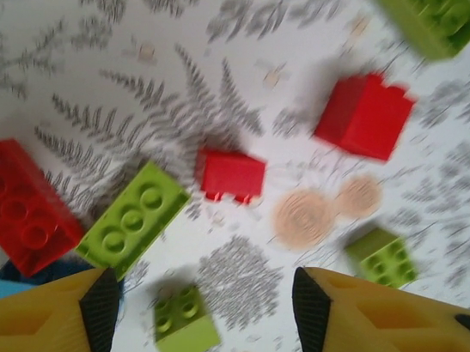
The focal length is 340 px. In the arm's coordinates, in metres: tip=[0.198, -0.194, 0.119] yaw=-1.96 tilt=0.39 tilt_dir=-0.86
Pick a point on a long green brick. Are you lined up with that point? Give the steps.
Long green brick: at (133, 218)
Where the gripper would land: (172, 205)
Error right in the picture: about -0.022 m
Error up in the picture: about -0.007 m
Picture right, in the arm's axes = (cos(yaw), sin(yaw)) = (cos(-1.96), sin(-1.96)) = (-0.379, -0.925)
Picture up, in the arm's axes = (-sin(yaw), cos(yaw)) = (0.925, -0.379)
Move = error right * picture right + error up * picture up = -0.022 * (-0.379, -0.925) + (-0.007) * (0.925, -0.379) = (0.002, 0.023) m
Target = tip + move = (0.198, -0.194) + (0.002, 0.023) = (0.200, -0.171) m
Length of the move = sqrt(0.002^2 + 0.023^2) = 0.023 m
Lined up (within 0.02 m)? 0.023 >= 0.02, so no
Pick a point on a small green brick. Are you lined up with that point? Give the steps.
Small green brick: at (185, 326)
Where the gripper would land: (172, 205)
Error right in the picture: about 0.003 m
Error up in the picture: about -0.062 m
Picture right, in the arm's axes = (cos(yaw), sin(yaw)) = (cos(-1.96), sin(-1.96)) = (-0.379, -0.925)
Picture up, in the arm's axes = (-sin(yaw), cos(yaw)) = (0.925, -0.379)
Move = error right * picture right + error up * picture up = 0.003 * (-0.379, -0.925) + (-0.062) * (0.925, -0.379) = (-0.058, 0.021) m
Target = tip + move = (0.198, -0.194) + (-0.058, 0.021) = (0.140, -0.173) m
Length of the move = sqrt((-0.058)^2 + 0.021^2) = 0.062 m
Lined up (within 0.02 m)? 0.062 >= 0.02, so no
